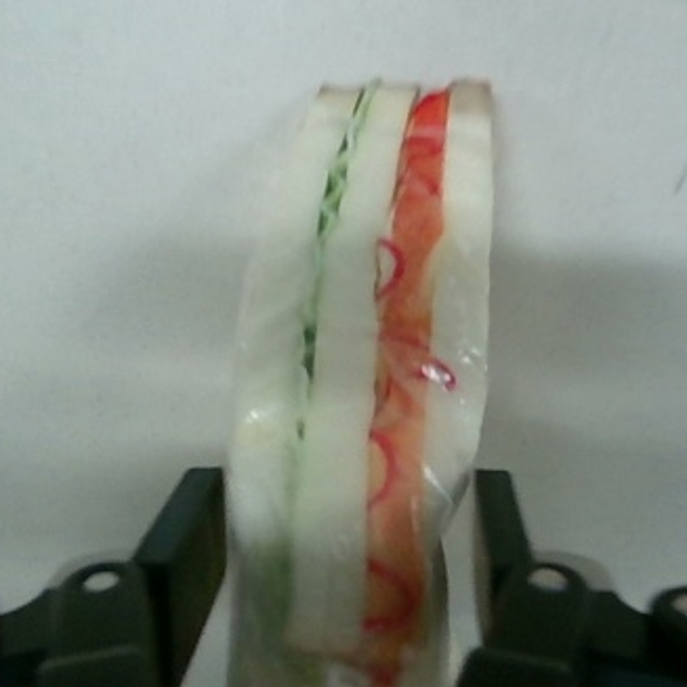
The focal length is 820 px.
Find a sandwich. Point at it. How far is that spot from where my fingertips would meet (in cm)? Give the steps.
Where the fingertips would meet: pixel (352, 507), depth ≈ 16.3 cm
Sandwich: pixel (366, 404), depth ≈ 15.2 cm
Forward = object depth - fingertip depth = 15.2 - 16.3 = -1.1 cm
Right of the fingertips ≈ 0.3 cm
Down from the fingertips ≈ -2.3 cm
Straight-line distance = √(forward² + right² + down²) = √((-1.1)² + 0.3² + (-2.3)²) = 2.6 cm
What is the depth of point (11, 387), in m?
0.220
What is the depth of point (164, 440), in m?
0.224
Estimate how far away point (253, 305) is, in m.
0.161
